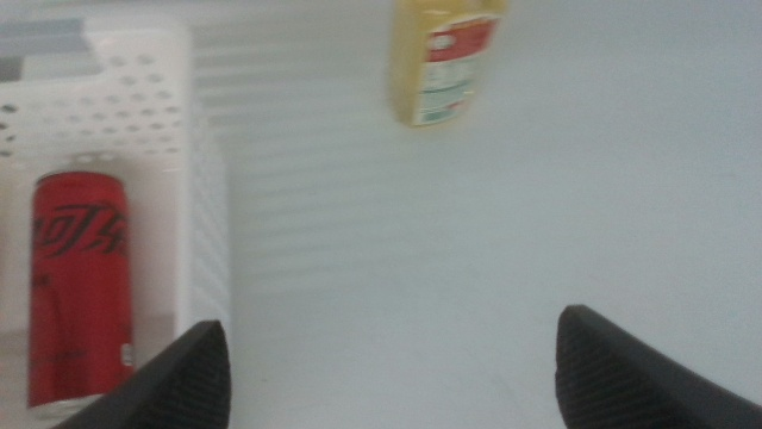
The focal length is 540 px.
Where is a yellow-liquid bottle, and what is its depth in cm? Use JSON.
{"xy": [447, 60], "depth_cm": 34.4}
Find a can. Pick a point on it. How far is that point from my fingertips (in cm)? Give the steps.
Where the fingertips would meet: pixel (398, 354), depth ≈ 11.9 cm
Can: pixel (77, 286), depth ≈ 30.4 cm
Forward = object depth - fingertip depth = 30.4 - 11.9 = 18.5 cm
Right of the fingertips ≈ -17.4 cm
Down from the fingertips ≈ 1.0 cm
Distance = √(forward² + right² + down²) = √(18.5² + (-17.4)² + 1.0²) = 25.4 cm
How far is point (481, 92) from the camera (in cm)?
45.4
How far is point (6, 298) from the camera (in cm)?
34.7
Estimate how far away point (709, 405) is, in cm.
7.7
